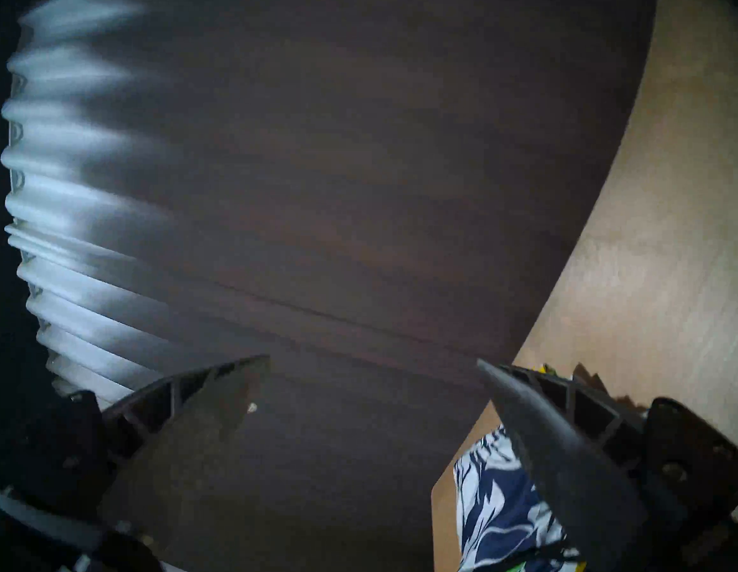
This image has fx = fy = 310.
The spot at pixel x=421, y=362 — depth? 1.142m
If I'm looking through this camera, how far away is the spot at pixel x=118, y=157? 0.944m
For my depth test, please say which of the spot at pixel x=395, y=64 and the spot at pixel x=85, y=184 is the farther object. the spot at pixel x=85, y=184
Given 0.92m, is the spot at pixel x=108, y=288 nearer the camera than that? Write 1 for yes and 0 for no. 0
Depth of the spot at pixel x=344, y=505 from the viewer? 1.641m
